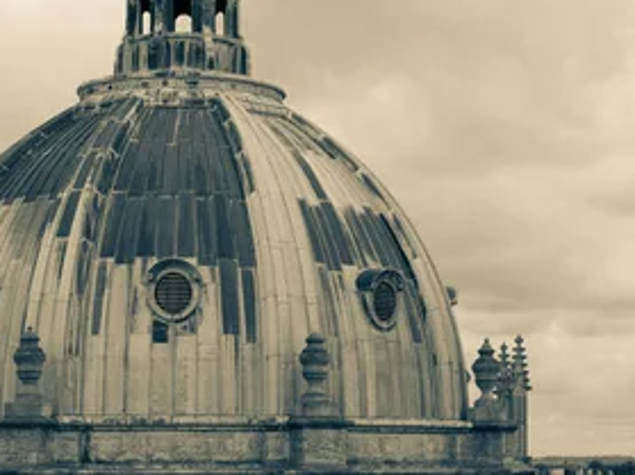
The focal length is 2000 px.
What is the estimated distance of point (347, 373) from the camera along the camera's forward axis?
163 ft

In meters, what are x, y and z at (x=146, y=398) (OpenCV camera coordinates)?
(-4.08, 3.87, 48.08)

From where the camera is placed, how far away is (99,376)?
48305mm

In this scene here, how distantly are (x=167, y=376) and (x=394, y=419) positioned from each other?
614 centimetres

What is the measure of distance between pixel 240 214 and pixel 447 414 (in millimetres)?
7832

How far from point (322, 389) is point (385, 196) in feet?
30.0

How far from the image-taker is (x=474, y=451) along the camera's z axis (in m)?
52.1

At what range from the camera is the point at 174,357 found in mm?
48302

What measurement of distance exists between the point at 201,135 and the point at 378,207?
535 centimetres

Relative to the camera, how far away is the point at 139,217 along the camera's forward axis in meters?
50.2

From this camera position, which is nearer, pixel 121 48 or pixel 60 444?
pixel 60 444

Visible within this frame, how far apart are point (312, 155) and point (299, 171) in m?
1.51

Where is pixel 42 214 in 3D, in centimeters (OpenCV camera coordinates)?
(-696, -57, 5105)

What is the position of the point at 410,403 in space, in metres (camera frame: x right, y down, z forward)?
(2.39, 4.26, 51.15)

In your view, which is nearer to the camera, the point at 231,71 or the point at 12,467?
the point at 12,467

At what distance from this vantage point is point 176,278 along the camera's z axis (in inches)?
1919

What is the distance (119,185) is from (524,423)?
21.1m

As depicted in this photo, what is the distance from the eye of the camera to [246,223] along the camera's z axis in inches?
1970

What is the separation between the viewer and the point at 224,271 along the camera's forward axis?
4914cm

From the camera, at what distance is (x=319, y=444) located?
47486mm
